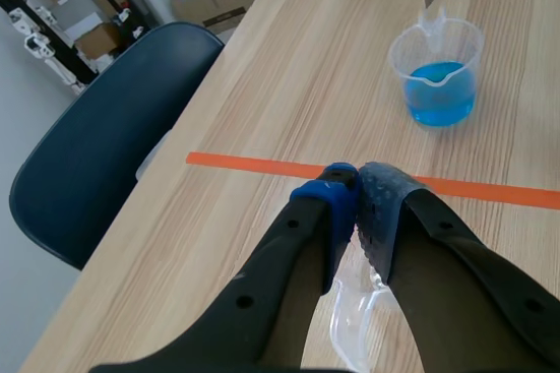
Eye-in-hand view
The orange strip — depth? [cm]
38.5 centimetres
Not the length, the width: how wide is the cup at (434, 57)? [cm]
8.0 centimetres
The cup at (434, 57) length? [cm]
11.4 centimetres
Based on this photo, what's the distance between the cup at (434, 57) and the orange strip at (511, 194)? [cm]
18.3 centimetres
